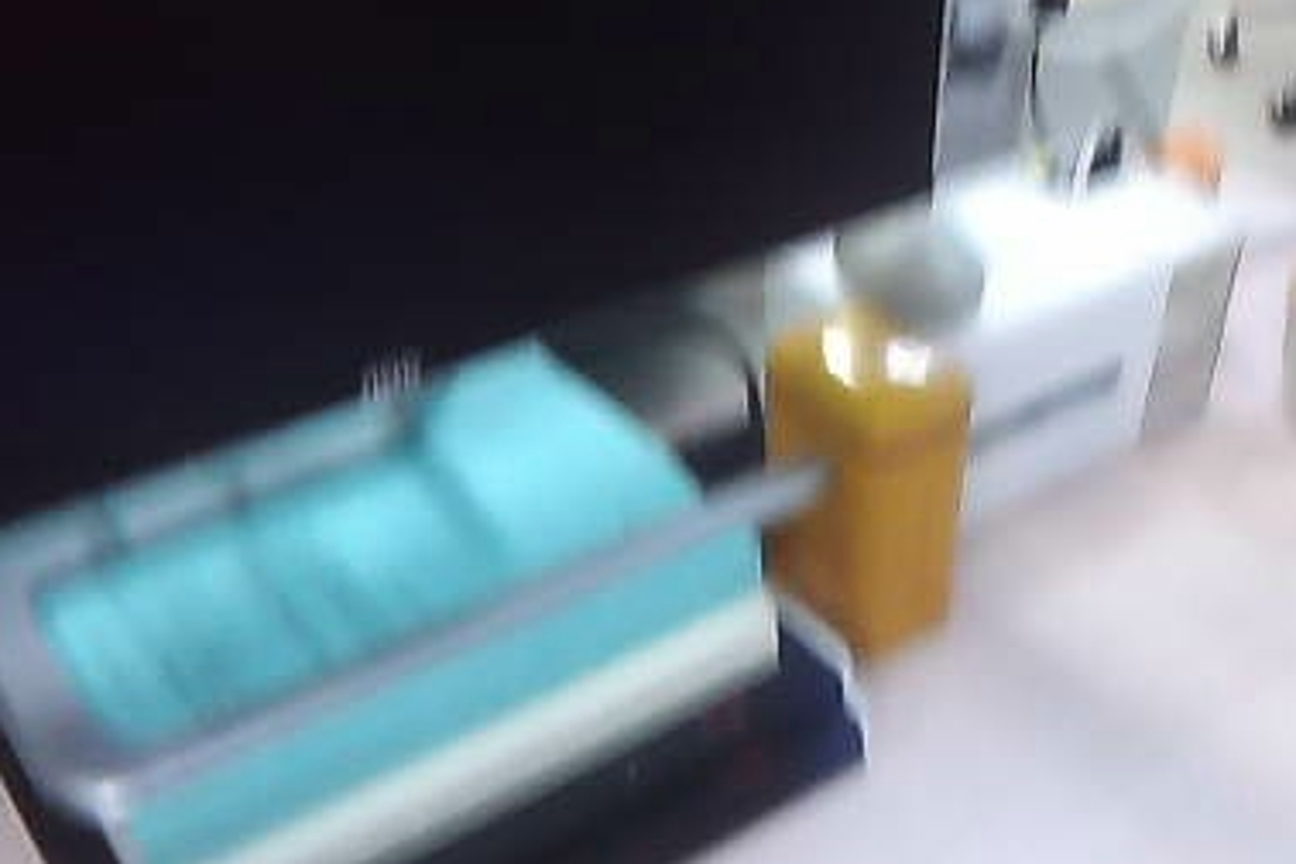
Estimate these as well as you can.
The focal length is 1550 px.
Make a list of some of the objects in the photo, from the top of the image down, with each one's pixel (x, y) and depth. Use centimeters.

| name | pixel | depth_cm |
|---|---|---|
| white box | [1098, 324] | 77.9 |
| orange bottle | [889, 416] | 64.3 |

